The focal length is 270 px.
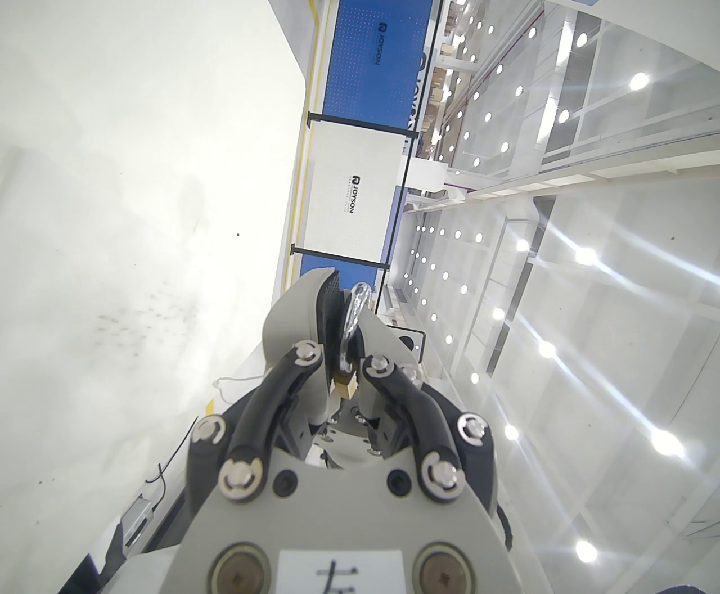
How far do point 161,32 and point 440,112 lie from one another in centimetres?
780.8

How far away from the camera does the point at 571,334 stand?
389.1 cm

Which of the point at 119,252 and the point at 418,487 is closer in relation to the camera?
the point at 418,487

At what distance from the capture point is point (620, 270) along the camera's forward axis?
3345mm

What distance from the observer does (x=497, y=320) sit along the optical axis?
16.975 feet

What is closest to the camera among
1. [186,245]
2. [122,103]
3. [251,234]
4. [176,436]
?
[122,103]

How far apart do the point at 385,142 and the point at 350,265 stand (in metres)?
1.36

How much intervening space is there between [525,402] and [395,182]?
4206 millimetres

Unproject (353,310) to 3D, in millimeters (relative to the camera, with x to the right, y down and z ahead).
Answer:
(2, 6, 114)

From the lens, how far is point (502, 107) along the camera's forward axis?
5.09 meters

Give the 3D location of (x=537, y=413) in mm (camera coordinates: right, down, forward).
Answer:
(3030, 1893, 4207)

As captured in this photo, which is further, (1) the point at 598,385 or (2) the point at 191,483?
(1) the point at 598,385

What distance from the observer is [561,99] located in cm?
394.8

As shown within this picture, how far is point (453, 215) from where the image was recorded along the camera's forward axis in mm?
6726

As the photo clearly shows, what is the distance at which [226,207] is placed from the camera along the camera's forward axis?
358mm

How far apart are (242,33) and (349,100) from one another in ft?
9.55

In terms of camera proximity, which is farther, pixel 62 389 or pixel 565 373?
pixel 565 373

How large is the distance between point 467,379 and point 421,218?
4.13m

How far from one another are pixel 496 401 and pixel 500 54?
670.7 centimetres

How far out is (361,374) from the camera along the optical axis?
93mm

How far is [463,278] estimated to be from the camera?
625.6 cm

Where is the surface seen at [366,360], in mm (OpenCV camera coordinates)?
(6, 22, 94)

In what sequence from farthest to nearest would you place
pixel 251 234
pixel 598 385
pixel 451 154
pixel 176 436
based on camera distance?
pixel 451 154
pixel 598 385
pixel 251 234
pixel 176 436
